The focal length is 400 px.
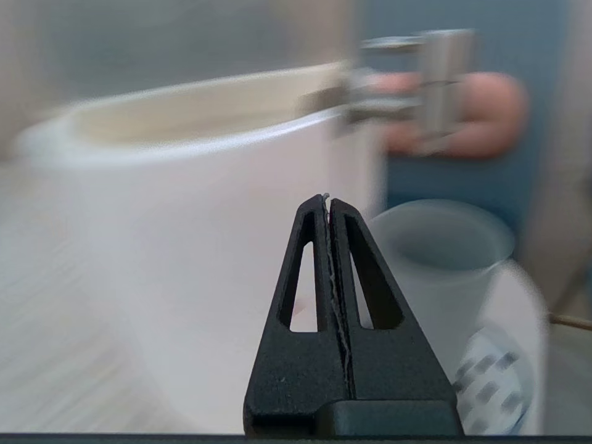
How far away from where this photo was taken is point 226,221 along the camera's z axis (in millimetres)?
208

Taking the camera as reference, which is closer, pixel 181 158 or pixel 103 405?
pixel 181 158

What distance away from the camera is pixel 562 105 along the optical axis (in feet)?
3.159

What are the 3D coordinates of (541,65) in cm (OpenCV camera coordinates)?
(56.7, -36.2, 93.8)

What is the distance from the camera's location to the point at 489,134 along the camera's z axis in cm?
101.7

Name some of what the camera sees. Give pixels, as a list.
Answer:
- cup (441, 271)

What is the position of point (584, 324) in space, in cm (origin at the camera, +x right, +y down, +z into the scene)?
(87.7, 31.0, 122.4)

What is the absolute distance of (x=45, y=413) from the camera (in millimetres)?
357

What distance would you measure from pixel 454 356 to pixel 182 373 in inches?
7.42

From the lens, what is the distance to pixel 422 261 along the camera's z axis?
0.285m

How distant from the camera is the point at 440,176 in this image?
116.5 cm

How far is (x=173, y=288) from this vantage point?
23.2 centimetres

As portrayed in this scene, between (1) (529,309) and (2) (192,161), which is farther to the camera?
(1) (529,309)

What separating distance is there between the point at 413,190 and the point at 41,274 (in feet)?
3.248

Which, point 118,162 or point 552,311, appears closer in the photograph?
point 118,162

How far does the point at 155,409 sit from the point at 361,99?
1.007ft

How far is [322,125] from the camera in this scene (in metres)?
0.208

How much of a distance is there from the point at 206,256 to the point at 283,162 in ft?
0.221
